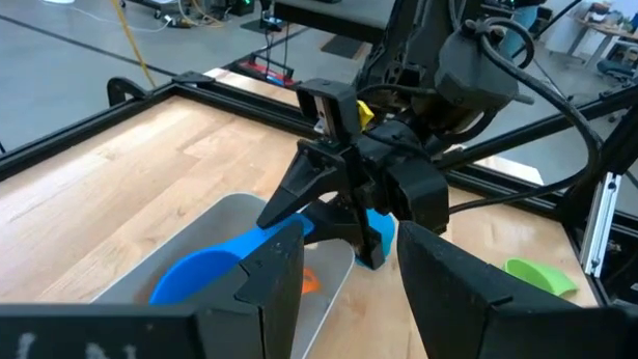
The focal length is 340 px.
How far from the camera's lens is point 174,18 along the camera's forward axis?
12.456 ft

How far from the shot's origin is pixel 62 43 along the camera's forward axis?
290.2 cm

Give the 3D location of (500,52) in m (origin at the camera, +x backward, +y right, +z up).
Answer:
(-0.260, 0.141, 0.099)

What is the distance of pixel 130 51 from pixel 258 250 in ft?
11.866

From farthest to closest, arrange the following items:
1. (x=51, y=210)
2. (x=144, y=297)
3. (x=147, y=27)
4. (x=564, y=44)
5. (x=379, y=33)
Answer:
(x=564, y=44)
(x=147, y=27)
(x=379, y=33)
(x=51, y=210)
(x=144, y=297)

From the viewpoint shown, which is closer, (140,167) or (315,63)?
(140,167)

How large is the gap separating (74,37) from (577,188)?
12.668ft

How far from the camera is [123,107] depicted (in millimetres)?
543

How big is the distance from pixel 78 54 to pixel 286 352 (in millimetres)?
3516

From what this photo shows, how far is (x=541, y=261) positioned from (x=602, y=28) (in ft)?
18.412

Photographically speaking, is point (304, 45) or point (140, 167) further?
point (304, 45)

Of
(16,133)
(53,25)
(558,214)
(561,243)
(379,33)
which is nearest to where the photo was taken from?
(561,243)

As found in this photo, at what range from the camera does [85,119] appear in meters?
0.486

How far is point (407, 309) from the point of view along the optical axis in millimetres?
351

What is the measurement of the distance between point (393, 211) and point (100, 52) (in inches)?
135.94

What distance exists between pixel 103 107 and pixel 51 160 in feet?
6.951

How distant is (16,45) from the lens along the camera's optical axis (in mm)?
2692

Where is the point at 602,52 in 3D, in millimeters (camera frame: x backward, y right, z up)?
(-4418, 3744, 1680)

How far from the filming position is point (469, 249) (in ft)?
1.465

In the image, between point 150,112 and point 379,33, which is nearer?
point 150,112

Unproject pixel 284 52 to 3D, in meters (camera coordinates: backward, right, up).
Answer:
(-3.413, -0.348, 1.286)

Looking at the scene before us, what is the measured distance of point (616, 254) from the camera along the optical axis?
1.766 ft

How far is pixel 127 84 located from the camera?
567 millimetres
